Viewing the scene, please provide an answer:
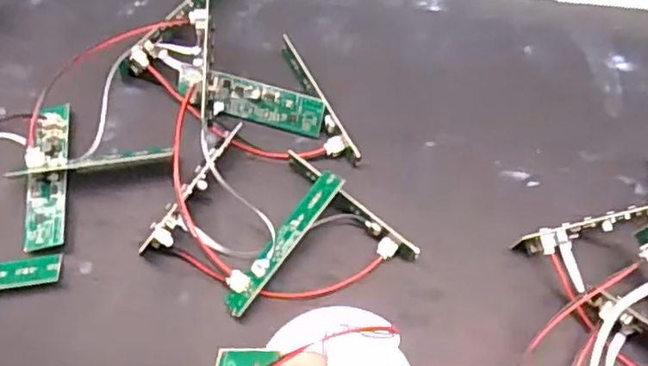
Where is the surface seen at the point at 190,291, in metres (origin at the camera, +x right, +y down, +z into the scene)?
(-0.067, 0.054, 0.329)

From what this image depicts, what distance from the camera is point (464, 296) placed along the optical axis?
328 millimetres

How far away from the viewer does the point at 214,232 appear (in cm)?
33.7

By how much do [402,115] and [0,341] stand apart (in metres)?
0.24

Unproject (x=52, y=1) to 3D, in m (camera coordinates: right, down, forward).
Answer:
(-0.163, -0.109, 0.395)

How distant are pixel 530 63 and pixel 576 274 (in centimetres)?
12.7

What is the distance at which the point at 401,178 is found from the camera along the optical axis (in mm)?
354

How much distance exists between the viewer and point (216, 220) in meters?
0.34

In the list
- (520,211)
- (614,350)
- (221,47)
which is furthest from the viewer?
(221,47)

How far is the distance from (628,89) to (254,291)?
0.792 feet

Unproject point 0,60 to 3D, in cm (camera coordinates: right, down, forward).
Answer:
(-18.4, -6.9, 37.3)

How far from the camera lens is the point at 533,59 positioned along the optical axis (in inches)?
15.09

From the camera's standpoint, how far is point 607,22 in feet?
1.30

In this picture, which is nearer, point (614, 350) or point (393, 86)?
point (614, 350)

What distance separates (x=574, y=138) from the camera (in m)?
0.36

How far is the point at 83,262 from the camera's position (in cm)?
33.3

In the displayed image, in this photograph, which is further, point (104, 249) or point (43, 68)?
point (43, 68)

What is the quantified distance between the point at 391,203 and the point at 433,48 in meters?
0.10

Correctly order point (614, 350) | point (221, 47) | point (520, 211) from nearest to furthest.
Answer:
1. point (614, 350)
2. point (520, 211)
3. point (221, 47)

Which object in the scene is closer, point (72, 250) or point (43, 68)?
point (72, 250)

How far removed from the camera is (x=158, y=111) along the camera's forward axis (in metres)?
0.37

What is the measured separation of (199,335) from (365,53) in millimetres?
181

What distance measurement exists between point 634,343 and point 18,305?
0.993 ft
